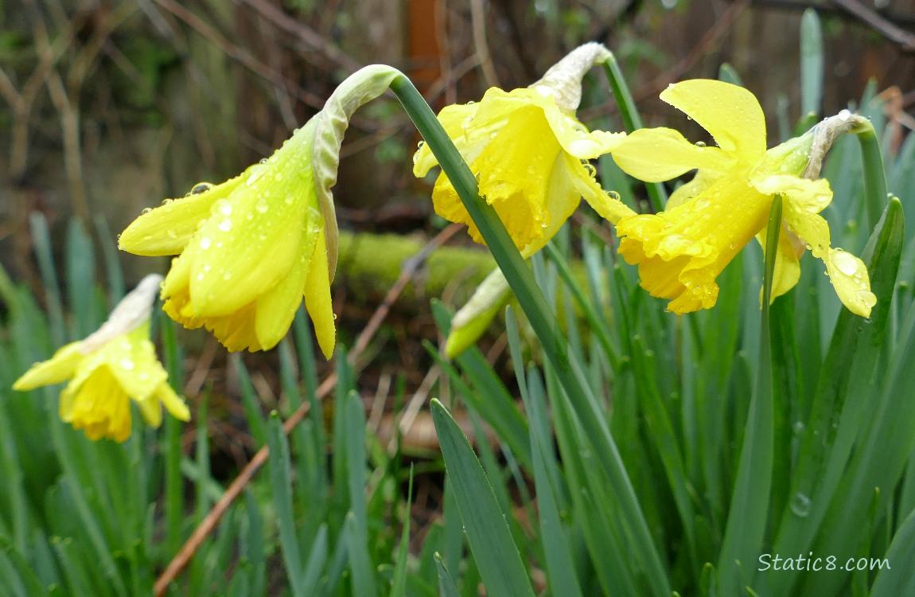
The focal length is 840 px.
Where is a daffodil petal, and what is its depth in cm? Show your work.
Pixel: (251, 239)
Opposite edges: (196, 314), (305, 157)
Size in pixels = √((305 - 196)² + (314 - 157)²) = 191 px
True size ≈ 5.0 cm
Distance from the camera = focal length × true size / size in pixels = 840 × 5.0 / 191 = 22.0 cm
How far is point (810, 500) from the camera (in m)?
0.27
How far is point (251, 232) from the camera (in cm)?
21.8
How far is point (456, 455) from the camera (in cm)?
23.0
